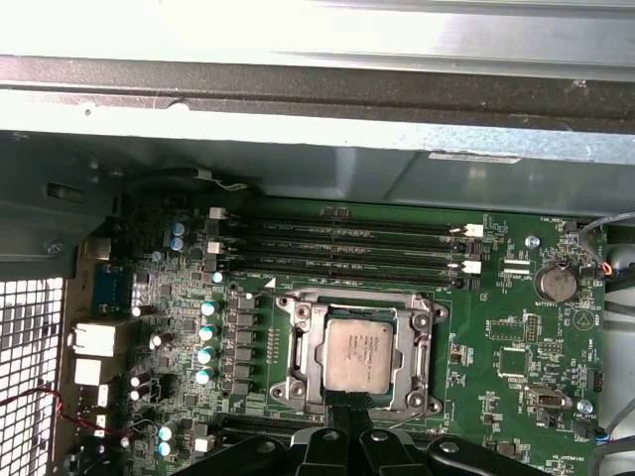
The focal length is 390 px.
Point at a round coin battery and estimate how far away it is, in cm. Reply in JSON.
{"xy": [556, 284], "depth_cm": 22.6}
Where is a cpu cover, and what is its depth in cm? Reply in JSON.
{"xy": [299, 347], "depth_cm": 23.5}
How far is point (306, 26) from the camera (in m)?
0.26
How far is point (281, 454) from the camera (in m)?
0.10
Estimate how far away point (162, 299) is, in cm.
24.6
